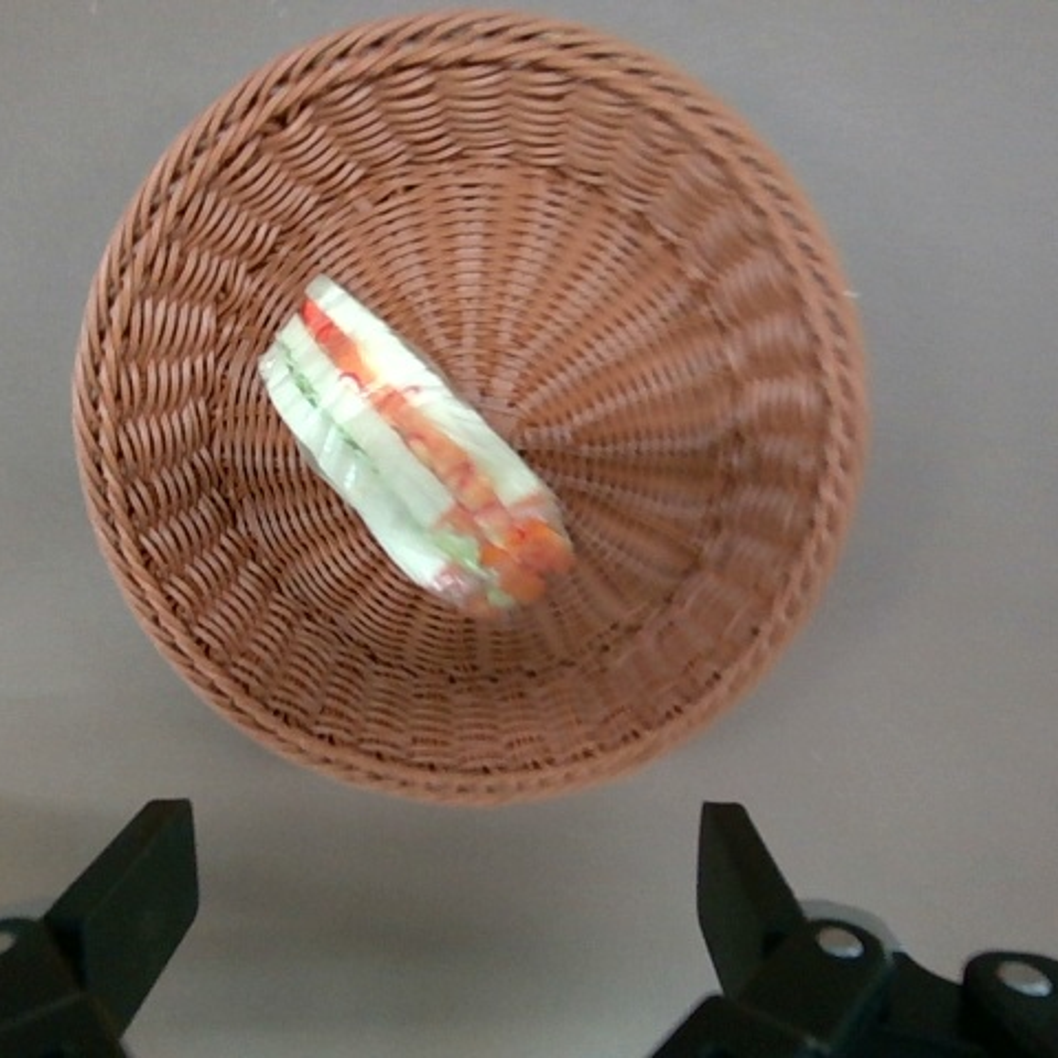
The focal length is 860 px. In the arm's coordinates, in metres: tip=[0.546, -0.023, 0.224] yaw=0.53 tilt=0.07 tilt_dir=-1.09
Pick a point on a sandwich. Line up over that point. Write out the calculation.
Sandwich: at (413, 468)
Going straight down, the gripper lands at: (488, 540)
Offset right in the image ≈ -0.019 m
Offset up in the image ≈ 0.049 m
Image right, in the arm's axes = (cos(yaw), sin(yaw)) = (cos(0.53), sin(0.53)) = (0.863, 0.506)
Image up, in the arm's axes = (-sin(yaw), cos(yaw)) = (-0.506, 0.863)
Move = offset right * image right + offset up * image up = -0.019 * (0.863, 0.506) + 0.049 * (-0.506, 0.863) = (-0.041, 0.033) m
Target = tip + move = (0.546, -0.023) + (-0.041, 0.033) = (0.505, 0.010) m
Length of the move = sqrt((-0.041)^2 + 0.033^2) = 0.053 m
Lined up already (within 0.02 m)? 0.053 >= 0.02, so no
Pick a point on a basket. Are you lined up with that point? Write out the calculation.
Basket: at (688, 333)
Going straight down, the gripper lands at: (488, 540)
Offset right in the image ≈ 0.084 m
Offset up in the image ≈ 0.089 m
Image right, in the arm's axes = (cos(yaw), sin(yaw)) = (cos(0.53), sin(0.53)) = (0.863, 0.506)
Image up, in the arm's axes = (-sin(yaw), cos(yaw)) = (-0.506, 0.863)
Move = offset right * image right + offset up * image up = 0.084 * (0.863, 0.506) + 0.089 * (-0.506, 0.863) = (0.027, 0.119) m
Target = tip + move = (0.546, -0.023) + (0.027, 0.119) = (0.573, 0.096) m
Length of the move = sqrt(0.027^2 + 0.119^2) = 0.122 m
Lined up (within 0.02 m)? 0.122 >= 0.02, so no
